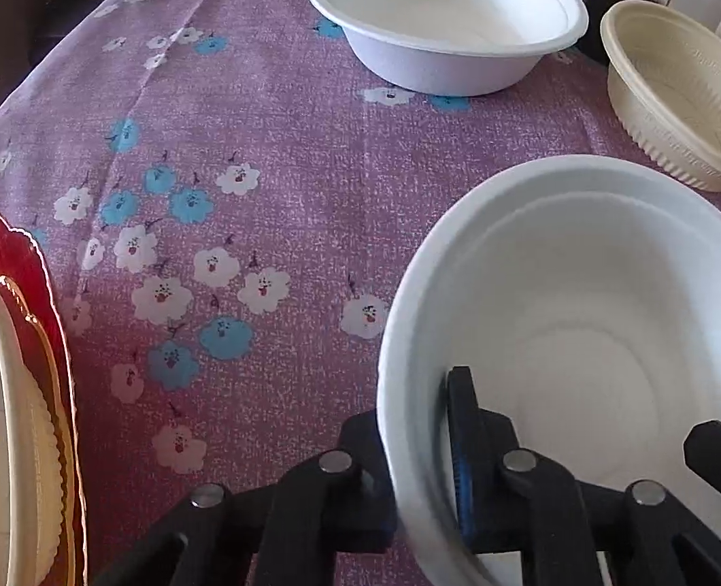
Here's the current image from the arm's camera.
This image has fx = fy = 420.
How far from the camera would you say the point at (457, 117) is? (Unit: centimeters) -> The distance between the lens and the point at (457, 117) is 19.6 cm.
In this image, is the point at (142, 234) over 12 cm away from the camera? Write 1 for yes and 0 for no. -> 1
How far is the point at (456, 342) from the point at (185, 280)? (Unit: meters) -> The Euclidean distance from the point at (456, 342) to the point at (185, 280) measures 0.111 m.
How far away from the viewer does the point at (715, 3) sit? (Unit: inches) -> The point at (715, 3) has a depth from the camera of 6.9 in.
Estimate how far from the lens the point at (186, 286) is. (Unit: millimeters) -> The z-distance from the camera to the point at (186, 286) is 162 mm.
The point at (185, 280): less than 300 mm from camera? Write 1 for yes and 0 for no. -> 1
